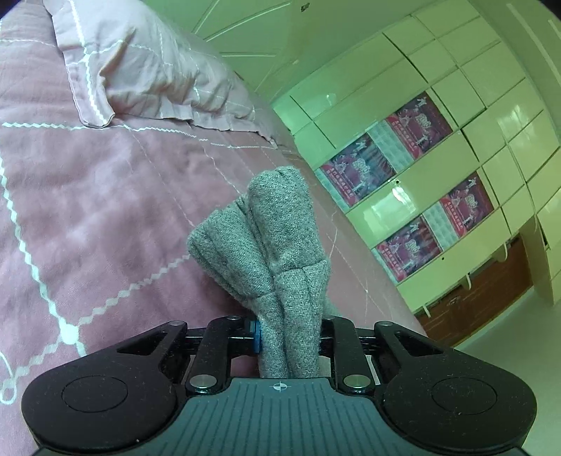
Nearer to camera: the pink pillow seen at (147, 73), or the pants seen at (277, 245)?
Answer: the pants
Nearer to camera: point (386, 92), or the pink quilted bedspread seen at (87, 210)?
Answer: the pink quilted bedspread seen at (87, 210)
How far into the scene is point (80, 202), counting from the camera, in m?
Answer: 0.126 m
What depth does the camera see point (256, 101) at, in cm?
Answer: 78.6 cm
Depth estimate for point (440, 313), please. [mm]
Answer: 2416 mm
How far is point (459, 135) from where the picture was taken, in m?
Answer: 1.556 m
